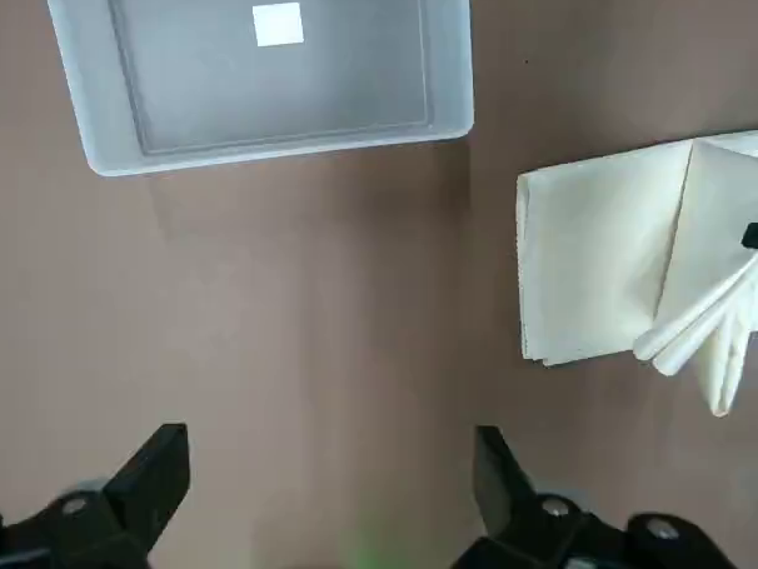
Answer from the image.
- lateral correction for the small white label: left
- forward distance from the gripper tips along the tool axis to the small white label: 35cm
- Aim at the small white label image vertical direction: up
